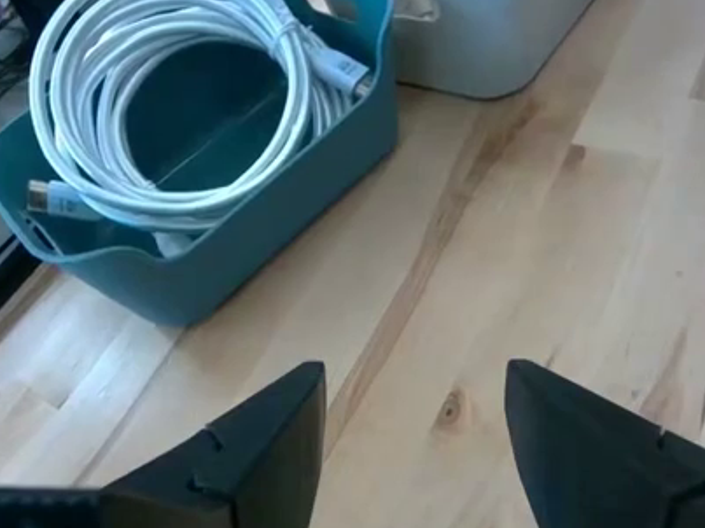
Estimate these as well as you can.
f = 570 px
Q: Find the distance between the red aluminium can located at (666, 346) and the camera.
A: I can't tell, because I don't see any red aluminium can.
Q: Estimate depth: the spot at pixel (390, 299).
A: 0.264 metres
